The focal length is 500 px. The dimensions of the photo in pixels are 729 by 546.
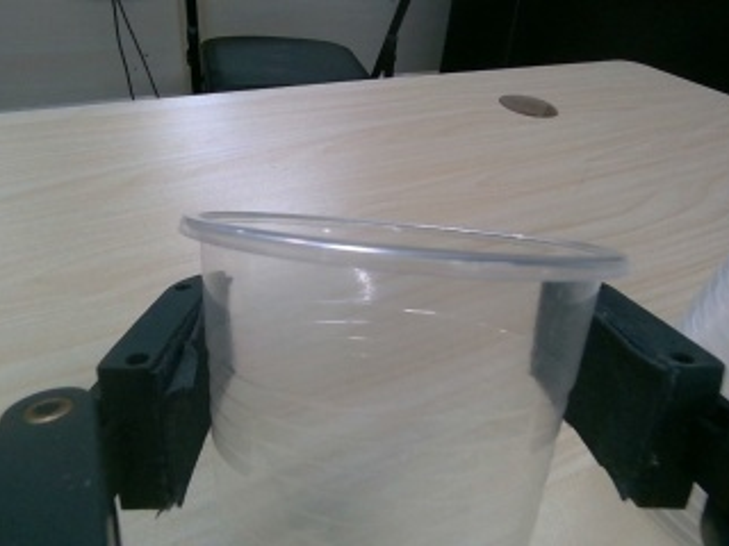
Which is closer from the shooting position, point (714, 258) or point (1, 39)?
point (714, 258)

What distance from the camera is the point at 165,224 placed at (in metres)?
0.231

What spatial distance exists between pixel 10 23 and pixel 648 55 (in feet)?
4.505

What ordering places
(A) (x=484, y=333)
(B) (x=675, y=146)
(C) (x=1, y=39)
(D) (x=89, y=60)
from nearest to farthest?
1. (A) (x=484, y=333)
2. (B) (x=675, y=146)
3. (C) (x=1, y=39)
4. (D) (x=89, y=60)

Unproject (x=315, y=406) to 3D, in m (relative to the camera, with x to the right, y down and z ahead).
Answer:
(-0.006, 0.017, 0.062)

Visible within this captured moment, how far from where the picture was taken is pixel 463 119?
1.244 feet

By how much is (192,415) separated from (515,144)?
1.083ft

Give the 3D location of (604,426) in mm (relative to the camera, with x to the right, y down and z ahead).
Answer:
(37, 24, 78)

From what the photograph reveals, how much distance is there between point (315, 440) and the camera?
6.4cm

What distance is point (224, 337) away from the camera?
0.068m

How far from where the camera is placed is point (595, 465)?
0.538 ft

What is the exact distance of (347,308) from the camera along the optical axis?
0.192ft

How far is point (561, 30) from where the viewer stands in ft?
4.073

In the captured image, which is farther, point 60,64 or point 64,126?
point 60,64

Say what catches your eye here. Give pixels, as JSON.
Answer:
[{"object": "single clear plastic cup", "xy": [388, 376]}]

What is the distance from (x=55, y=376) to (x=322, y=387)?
0.461 feet

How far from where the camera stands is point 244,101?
35.4 centimetres

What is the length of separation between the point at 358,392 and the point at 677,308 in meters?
0.225
